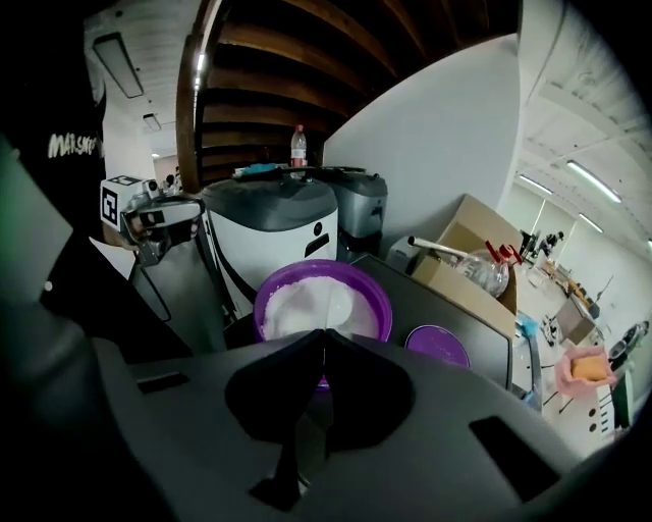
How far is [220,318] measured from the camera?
115.9 cm

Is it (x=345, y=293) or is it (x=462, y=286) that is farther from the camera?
(x=462, y=286)

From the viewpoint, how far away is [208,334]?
102.4 cm

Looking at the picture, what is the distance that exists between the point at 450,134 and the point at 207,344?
242.7 centimetres

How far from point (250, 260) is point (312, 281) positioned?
1.075 feet

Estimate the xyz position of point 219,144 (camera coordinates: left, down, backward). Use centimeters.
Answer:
(86.7, -90.5, -93.8)

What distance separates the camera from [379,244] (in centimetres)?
130.2

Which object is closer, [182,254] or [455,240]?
[455,240]

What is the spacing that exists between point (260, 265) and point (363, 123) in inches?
57.79

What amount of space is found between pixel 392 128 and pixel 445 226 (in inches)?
35.39

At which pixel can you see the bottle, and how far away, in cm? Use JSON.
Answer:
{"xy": [297, 144], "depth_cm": 55.0}

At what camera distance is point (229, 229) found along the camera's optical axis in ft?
1.424

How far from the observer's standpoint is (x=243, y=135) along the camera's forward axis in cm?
103.0

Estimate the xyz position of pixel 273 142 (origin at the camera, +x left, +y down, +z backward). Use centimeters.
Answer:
(50.1, -107.4, -122.4)

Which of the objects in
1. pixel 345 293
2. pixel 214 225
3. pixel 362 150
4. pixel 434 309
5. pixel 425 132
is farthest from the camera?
pixel 362 150

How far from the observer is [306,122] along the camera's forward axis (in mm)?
1142

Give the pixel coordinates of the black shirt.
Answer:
[72,144]

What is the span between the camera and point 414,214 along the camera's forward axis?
1.198 m

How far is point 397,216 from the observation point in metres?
1.309
